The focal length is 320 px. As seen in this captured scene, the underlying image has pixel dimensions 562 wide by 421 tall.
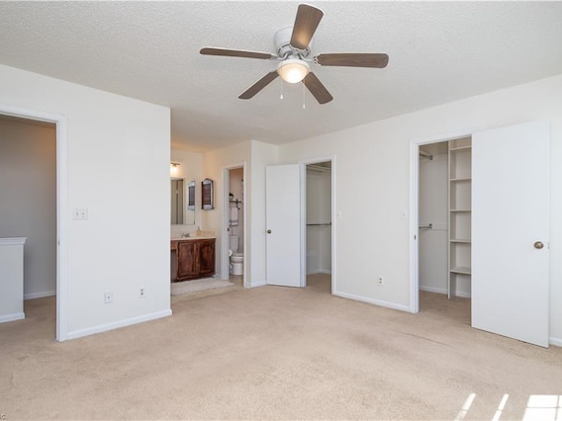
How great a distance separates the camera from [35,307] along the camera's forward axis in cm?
400

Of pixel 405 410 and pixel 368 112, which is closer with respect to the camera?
pixel 405 410

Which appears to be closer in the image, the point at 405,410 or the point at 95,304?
the point at 405,410

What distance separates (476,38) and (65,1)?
2604 mm

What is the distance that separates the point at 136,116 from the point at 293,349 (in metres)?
2.86

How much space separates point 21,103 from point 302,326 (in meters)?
3.29

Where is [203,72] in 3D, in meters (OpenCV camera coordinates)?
(-0.66, -1.18, 2.73)

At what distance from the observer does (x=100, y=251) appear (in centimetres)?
322

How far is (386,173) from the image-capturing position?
4010 millimetres

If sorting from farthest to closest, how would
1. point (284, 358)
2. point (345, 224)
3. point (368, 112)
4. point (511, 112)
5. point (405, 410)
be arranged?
point (345, 224) > point (368, 112) > point (511, 112) > point (284, 358) > point (405, 410)

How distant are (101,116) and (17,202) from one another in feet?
7.43

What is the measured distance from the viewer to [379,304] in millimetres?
4031

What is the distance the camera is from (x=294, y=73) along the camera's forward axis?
2.07m

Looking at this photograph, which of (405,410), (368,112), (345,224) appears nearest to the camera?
(405,410)

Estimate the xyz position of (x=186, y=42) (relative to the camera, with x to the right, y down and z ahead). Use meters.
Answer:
(-0.66, -1.19, 2.26)

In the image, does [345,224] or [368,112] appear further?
[345,224]

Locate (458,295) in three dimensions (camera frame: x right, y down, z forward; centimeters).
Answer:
(253, 122, 447)

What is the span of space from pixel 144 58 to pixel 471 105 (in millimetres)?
3143

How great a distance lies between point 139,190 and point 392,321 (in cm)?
309

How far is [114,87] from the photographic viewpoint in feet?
10.2

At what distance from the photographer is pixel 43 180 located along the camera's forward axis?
15.1ft

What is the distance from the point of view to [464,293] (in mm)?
4462

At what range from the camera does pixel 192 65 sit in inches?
103
